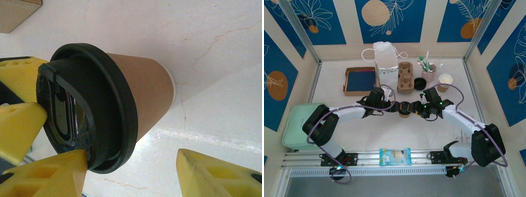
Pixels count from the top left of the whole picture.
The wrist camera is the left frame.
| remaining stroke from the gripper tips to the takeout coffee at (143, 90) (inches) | 1 |
